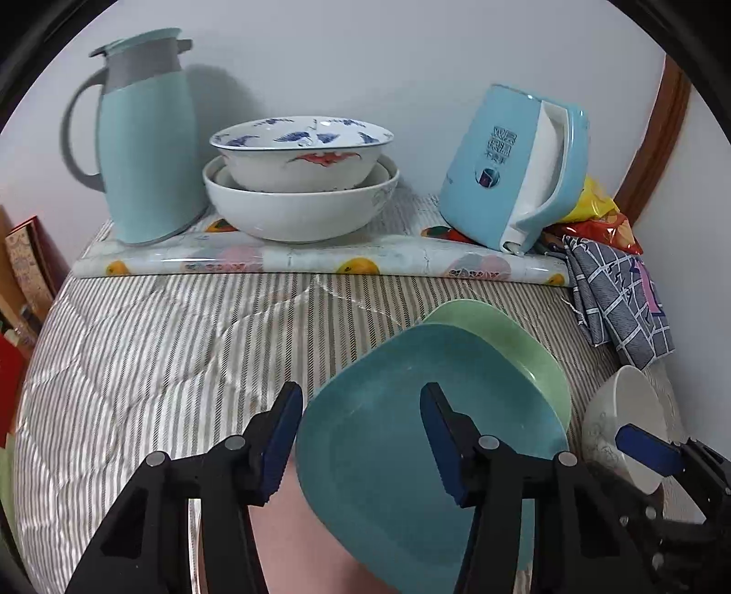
[request] Answer this for the image: point (156, 236) closer to the camera than point (539, 126)?
Options: No | Yes
[reply] No
[request] I want the one farther from the camera, point (204, 304) or point (398, 141).
Options: point (204, 304) | point (398, 141)
[reply] point (398, 141)
[request] Tell me the distance from the camera to point (385, 88).
Options: 27 centimeters | 7 centimeters | 13 centimeters
[reply] 27 centimeters
[request] What is the depth value of point (511, 105)?
Options: 89 centimeters | 42 centimeters | 20 centimeters | 186 centimeters
[reply] 20 centimeters
